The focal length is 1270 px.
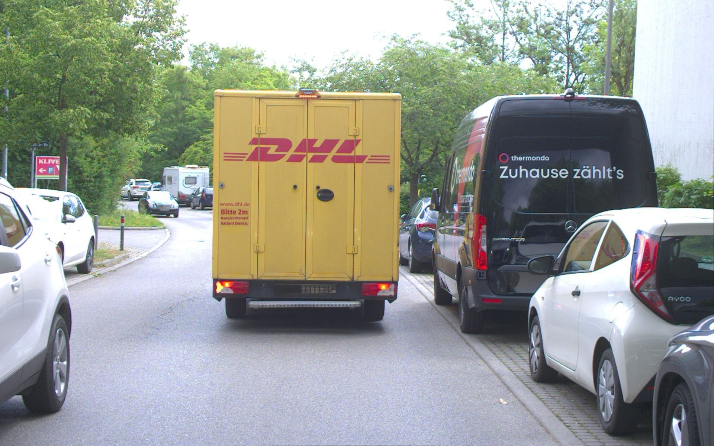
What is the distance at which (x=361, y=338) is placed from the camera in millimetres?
14100

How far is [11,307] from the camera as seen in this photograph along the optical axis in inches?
288

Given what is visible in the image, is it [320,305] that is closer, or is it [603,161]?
[603,161]

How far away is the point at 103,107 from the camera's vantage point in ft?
87.9

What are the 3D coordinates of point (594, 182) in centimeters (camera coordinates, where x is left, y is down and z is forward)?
(-241, -36, 1277)

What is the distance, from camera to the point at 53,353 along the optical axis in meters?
8.33

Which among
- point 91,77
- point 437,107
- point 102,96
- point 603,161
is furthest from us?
point 437,107

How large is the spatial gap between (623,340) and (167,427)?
10.0ft

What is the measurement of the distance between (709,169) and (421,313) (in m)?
9.92

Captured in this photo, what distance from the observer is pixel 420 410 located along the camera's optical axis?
30.8ft

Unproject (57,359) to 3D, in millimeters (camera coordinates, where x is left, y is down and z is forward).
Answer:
(1983, 934, 8509)

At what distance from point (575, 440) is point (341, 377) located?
336 cm

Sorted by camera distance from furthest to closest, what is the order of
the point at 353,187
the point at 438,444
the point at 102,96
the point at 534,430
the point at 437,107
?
the point at 437,107
the point at 102,96
the point at 353,187
the point at 534,430
the point at 438,444

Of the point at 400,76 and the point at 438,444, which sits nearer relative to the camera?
the point at 438,444

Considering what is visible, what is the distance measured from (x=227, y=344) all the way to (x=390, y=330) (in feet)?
7.06

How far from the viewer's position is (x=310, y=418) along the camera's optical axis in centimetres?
902

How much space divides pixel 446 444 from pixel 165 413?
2159 mm

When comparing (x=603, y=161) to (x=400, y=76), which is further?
(x=400, y=76)

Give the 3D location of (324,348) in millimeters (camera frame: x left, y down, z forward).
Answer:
(311, 1309, 12923)

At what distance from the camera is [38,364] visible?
7.79 meters

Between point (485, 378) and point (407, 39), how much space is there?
28.6 m

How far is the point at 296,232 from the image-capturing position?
1383 centimetres

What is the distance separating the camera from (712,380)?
5.27 meters
